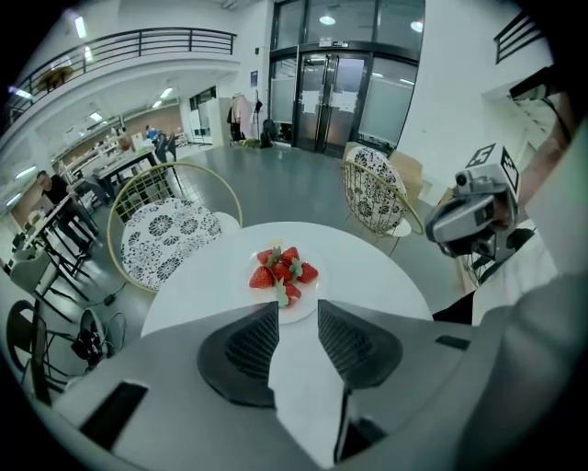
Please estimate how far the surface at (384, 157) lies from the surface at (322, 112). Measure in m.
3.432 m

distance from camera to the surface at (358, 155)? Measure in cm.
It's about 48.7 cm away.

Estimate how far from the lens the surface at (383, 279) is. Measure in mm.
Roughly 232 mm from the viewpoint.

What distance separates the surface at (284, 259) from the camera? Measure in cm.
Roughly 21.5 cm from the viewpoint.

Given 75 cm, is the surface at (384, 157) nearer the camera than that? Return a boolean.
true

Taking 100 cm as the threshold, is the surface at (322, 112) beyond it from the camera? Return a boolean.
true

